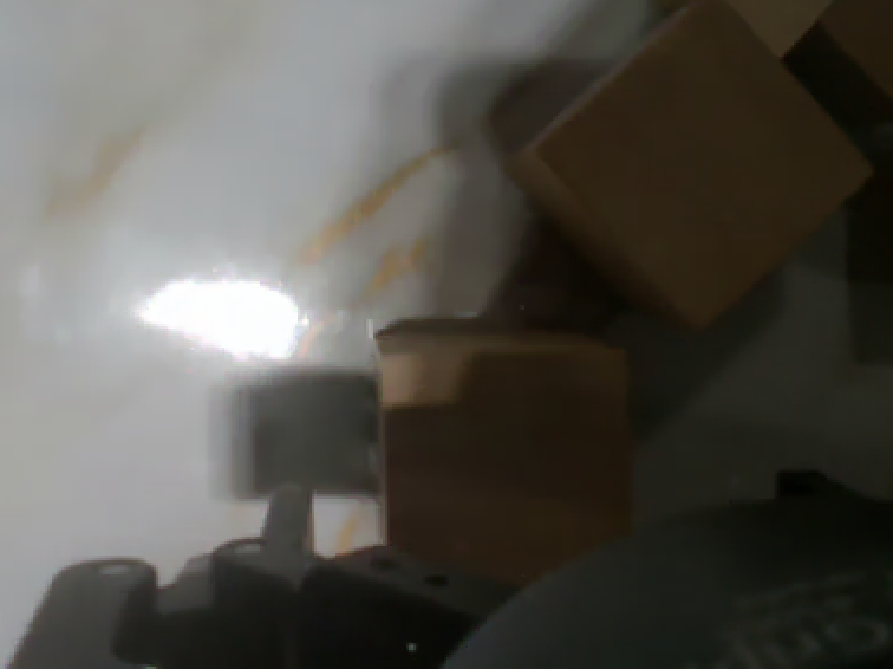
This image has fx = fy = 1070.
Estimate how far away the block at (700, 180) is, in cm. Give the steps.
Actual span ~ 5.1 cm
Edge pixels: (608, 77), (777, 265)
Span in the image = sqrt((777 - 608)**2 + (265 - 77)**2) = 253 px
Distance from the camera = focal length * actual span / span in the image = 1070 * 5.1 / 253 = 21.6 cm
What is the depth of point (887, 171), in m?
0.247
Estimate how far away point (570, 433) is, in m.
0.215
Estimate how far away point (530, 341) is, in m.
0.229
